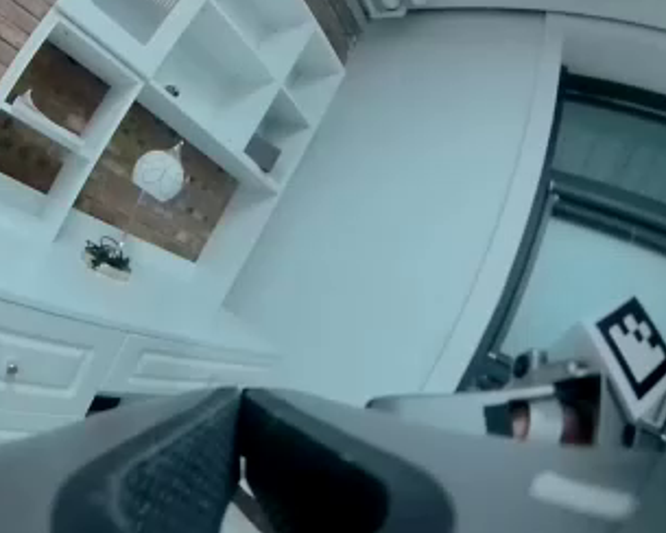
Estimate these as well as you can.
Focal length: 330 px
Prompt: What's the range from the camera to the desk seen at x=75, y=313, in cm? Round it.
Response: Approximately 44 cm.

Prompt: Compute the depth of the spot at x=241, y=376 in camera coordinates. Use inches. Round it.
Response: 36 in, roughly.

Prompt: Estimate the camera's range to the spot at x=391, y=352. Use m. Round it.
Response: Looks like 1.26 m.

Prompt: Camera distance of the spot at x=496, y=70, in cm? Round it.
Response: About 144 cm from the camera.

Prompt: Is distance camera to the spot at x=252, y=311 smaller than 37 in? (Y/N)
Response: N

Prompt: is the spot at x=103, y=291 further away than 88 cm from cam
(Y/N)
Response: N

